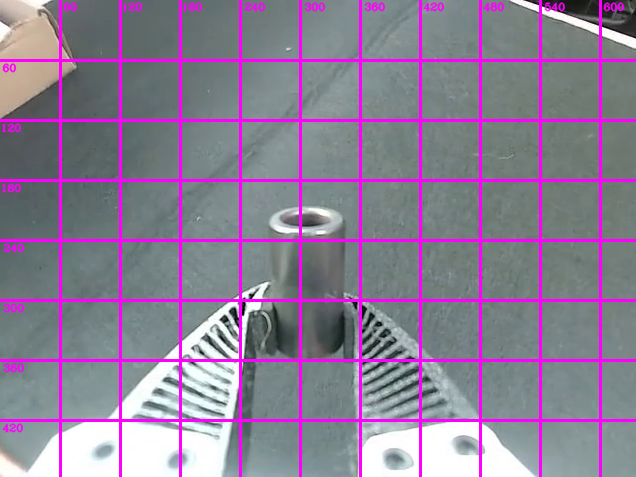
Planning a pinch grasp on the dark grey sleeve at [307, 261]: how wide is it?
1.9 cm

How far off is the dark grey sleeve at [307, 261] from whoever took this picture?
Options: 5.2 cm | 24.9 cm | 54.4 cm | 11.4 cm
11.4 cm

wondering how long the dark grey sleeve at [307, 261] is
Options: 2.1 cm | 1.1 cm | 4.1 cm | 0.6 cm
4.1 cm

